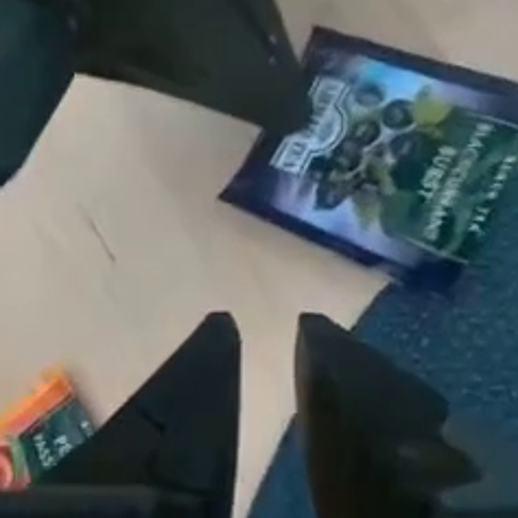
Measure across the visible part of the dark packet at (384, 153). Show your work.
Actual size ≈ 6.5 cm
Edges: (339, 253), (427, 60)
Size in the image = √((427 − 339)² + (253 − 60)²) = 212 px
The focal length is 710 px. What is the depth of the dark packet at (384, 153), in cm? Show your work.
Depth = focal length × actual size / size in the image = 710 × 6.5 / 212 = 21.8 cm
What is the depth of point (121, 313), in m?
0.23
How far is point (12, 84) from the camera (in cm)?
12.4
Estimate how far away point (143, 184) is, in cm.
23.9
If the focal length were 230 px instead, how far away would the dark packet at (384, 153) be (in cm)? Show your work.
Depth = focal length × actual size / size in the image = 230 × 6.5 / 212 = 7.1 cm
